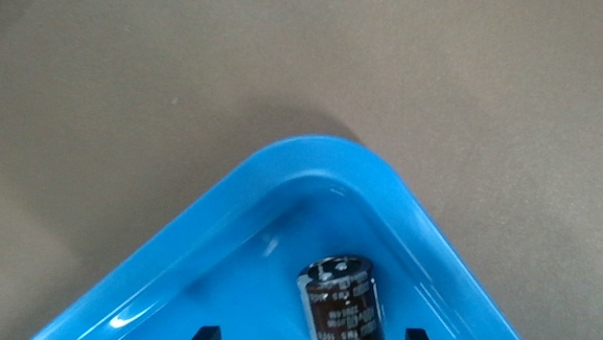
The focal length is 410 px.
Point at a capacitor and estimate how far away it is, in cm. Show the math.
Position in the image: (338, 286)
Endpoints: (310, 330), (381, 316)
Size in pixels = √((381 − 310)² + (330 − 316)²) = 72 px
True size ≈ 2.8 cm
Distance = focal length × true size ÷ size in pixels = 410 × 2.8 ÷ 72 = 15.9 cm
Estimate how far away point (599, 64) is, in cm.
14.8
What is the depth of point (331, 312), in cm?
14.9
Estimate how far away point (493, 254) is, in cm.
16.9
